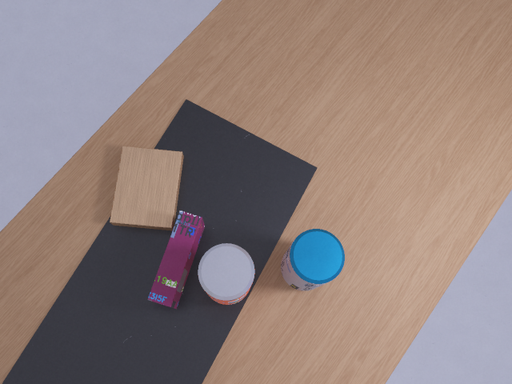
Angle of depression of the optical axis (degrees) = 74
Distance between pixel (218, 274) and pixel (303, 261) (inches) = 4
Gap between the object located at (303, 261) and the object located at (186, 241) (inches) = 5
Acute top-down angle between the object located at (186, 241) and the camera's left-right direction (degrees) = 73
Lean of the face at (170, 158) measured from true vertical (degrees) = 90
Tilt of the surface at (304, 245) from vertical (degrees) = 90
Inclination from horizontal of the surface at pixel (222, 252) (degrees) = 0
